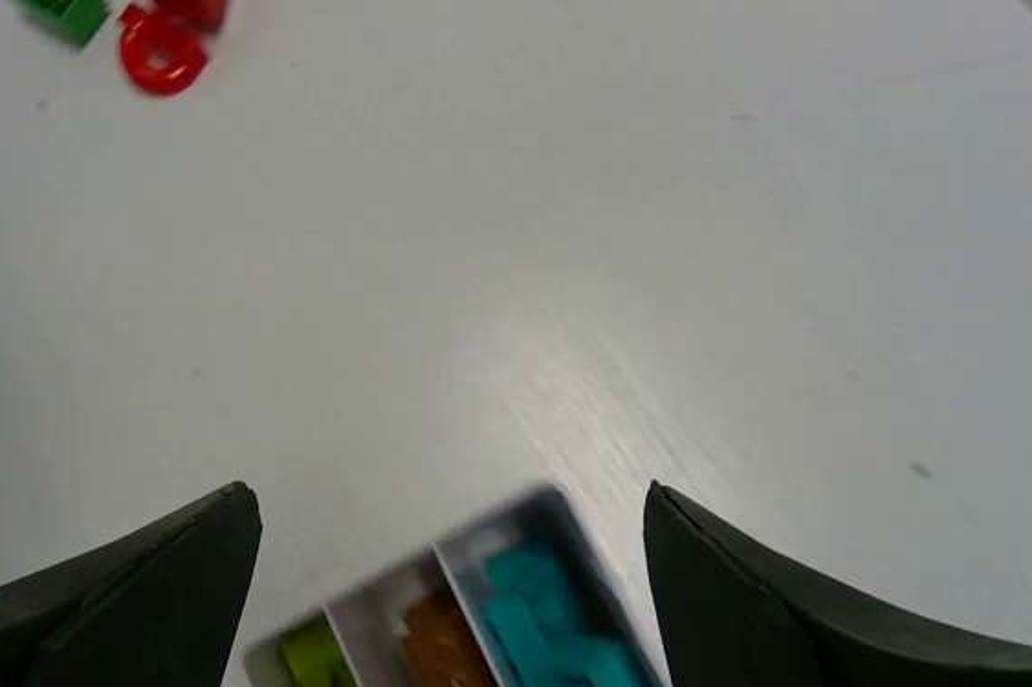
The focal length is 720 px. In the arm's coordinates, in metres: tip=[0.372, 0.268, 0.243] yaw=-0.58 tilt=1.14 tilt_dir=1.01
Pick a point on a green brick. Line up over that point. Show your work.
Green brick: pixel (66, 2)
Spot straight below the gripper: (482, 552)
Offset right in the picture ≈ -0.248 m
Offset up in the picture ≈ 0.320 m
Picture right, in the arm's axes = (cos(yaw), sin(yaw)) = (cos(-0.58), sin(-0.58)) = (0.836, -0.548)
Picture up, in the arm's axes = (-sin(yaw), cos(yaw)) = (0.548, 0.836)
Move = offset right × picture right + offset up × picture up = -0.248 × (0.836, -0.548) + 0.320 × (0.548, 0.836) = (-0.032, 0.403) m
New position = tip + move = (0.372, 0.268) + (-0.032, 0.403) = (0.340, 0.671) m
Distance to move = √((-0.032)² + 0.403²) = 0.404 m
Already lined up (within 0.02 m)? 0.404 ≥ 0.02, so no
